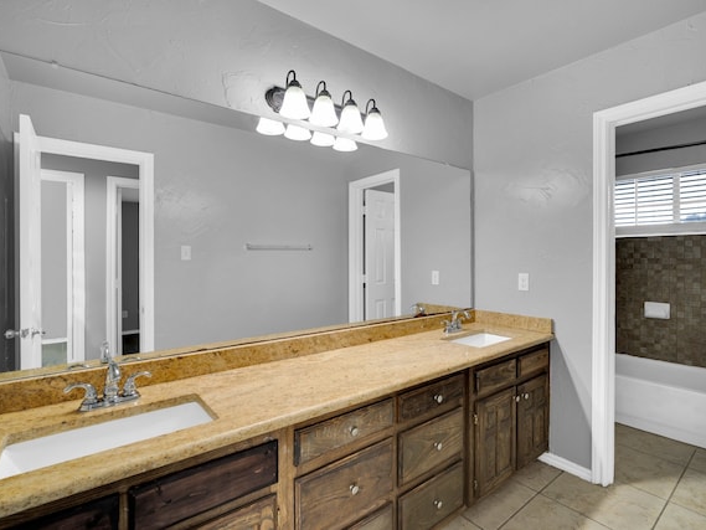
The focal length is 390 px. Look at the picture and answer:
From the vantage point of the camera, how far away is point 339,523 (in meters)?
1.34

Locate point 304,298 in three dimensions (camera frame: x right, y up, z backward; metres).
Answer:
(-0.23, -0.16, -1.90)

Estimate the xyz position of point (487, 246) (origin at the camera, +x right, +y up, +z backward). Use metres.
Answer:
(0.92, 0.13, -2.65)

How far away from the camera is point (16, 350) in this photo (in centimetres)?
127

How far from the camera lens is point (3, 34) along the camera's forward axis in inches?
48.6

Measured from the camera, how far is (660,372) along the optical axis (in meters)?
3.12

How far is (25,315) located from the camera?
1.28 m

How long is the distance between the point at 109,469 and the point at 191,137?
1181 millimetres

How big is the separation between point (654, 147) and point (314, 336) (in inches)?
135

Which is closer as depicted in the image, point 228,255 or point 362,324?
point 228,255

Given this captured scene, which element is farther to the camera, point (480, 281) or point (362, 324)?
point (480, 281)

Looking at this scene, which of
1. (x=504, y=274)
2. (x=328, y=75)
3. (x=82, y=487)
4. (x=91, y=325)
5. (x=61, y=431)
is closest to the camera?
(x=82, y=487)

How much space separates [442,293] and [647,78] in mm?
1595

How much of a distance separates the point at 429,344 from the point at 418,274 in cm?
51

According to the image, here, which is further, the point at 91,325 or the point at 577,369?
the point at 577,369

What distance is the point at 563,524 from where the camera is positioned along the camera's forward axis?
1845 mm

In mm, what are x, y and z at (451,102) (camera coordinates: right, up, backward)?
(661, 1090, -2600)

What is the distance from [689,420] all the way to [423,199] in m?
2.38

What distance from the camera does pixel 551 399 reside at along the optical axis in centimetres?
236

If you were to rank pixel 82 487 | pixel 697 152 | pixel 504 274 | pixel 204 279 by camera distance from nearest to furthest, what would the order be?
pixel 82 487, pixel 204 279, pixel 504 274, pixel 697 152

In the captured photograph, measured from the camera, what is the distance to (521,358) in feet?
6.98

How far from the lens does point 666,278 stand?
3171mm

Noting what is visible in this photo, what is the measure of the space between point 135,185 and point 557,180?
219 cm
